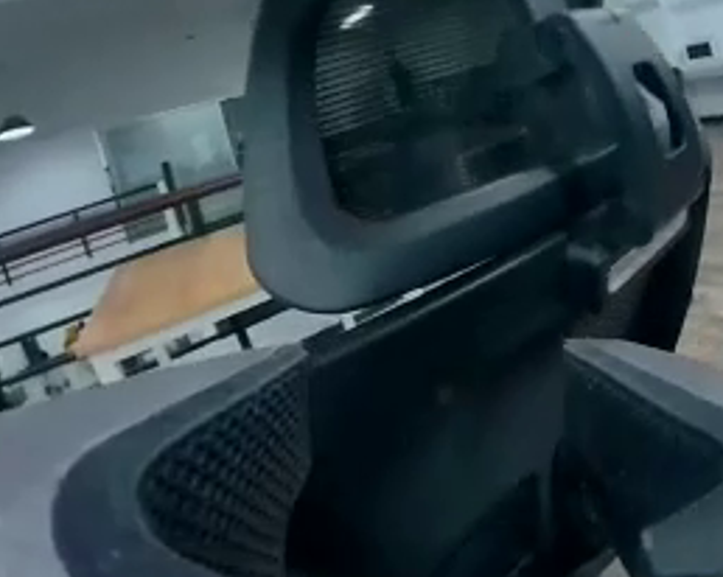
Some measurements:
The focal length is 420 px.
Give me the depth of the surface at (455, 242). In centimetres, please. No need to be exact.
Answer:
18 centimetres
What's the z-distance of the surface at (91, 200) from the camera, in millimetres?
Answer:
7052 millimetres
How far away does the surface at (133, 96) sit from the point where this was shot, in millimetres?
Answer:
5867 millimetres
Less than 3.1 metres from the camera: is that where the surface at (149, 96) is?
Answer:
no
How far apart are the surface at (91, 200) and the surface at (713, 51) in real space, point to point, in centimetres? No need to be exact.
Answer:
938 centimetres
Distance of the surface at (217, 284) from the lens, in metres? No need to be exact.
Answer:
1.39 metres
